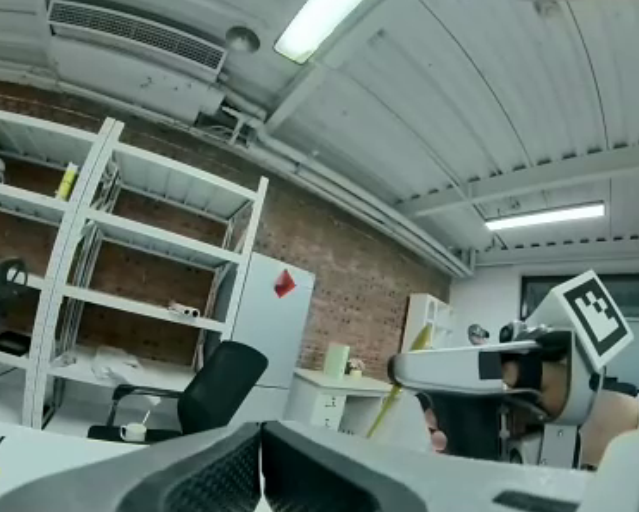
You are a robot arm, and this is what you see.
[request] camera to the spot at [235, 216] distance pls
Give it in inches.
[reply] 80.9 inches
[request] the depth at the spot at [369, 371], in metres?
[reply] 3.103 metres
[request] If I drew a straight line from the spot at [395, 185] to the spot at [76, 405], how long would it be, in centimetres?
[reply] 371.5 centimetres
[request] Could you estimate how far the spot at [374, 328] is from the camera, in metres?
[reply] 3.213 metres
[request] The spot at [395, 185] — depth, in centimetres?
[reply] 311.4 centimetres
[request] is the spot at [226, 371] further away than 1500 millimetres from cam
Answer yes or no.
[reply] No
